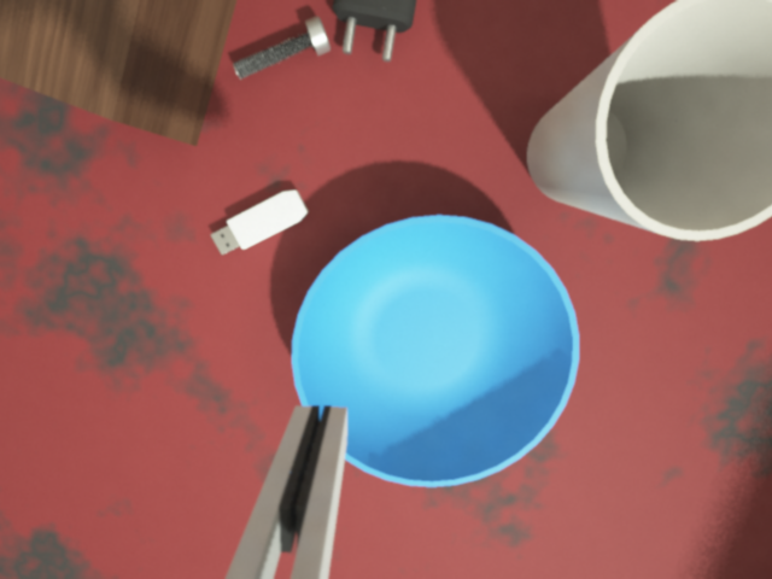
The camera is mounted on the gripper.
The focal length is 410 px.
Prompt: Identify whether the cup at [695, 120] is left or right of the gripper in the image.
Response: Right, judging by the image.

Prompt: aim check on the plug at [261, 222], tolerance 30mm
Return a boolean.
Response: False

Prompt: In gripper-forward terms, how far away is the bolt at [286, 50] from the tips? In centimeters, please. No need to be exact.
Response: About 12cm along the axis.

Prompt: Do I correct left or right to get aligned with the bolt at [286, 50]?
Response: Left for the bolt at [286, 50].

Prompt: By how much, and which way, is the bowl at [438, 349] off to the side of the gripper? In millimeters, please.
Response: 48mm right.

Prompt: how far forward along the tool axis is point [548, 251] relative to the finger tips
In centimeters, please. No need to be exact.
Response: 13cm from the fingertips.

